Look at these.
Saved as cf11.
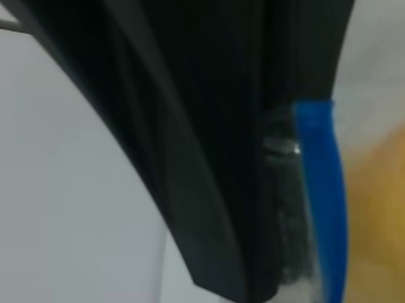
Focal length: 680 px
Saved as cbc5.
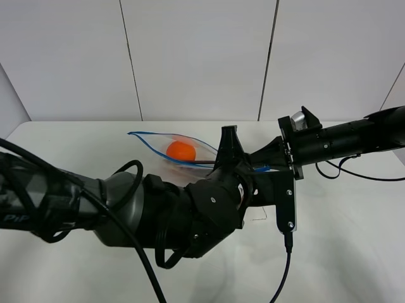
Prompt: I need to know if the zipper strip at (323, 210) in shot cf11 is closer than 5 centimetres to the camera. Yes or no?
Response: No

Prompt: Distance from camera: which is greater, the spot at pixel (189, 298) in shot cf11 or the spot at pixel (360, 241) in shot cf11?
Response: The spot at pixel (189, 298) in shot cf11

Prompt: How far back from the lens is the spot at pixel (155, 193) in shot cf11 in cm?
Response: 13.3 centimetres

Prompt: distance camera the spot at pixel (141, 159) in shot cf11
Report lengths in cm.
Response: 13.2 centimetres

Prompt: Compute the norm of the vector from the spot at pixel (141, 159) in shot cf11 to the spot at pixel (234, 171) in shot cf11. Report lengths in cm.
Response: 2.6 centimetres

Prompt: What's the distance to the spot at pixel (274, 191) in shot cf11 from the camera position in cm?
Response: 11.7 centimetres

